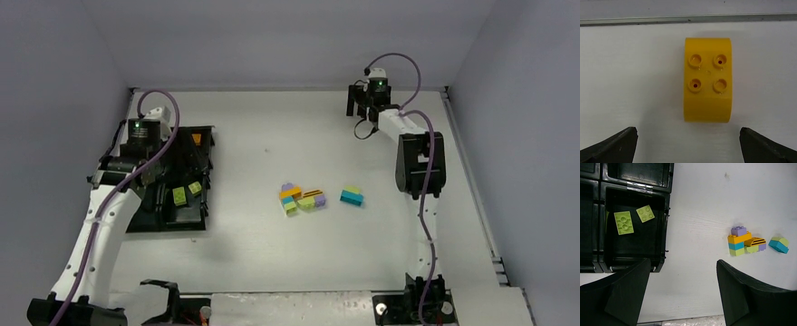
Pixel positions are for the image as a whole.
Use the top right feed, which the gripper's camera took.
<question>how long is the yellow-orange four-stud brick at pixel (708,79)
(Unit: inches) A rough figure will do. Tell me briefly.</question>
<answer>2 in or so.</answer>
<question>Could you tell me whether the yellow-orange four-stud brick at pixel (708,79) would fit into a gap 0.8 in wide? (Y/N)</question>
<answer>N</answer>
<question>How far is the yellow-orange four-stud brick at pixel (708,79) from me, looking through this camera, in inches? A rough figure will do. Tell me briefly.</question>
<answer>Approximately 5 in.</answer>
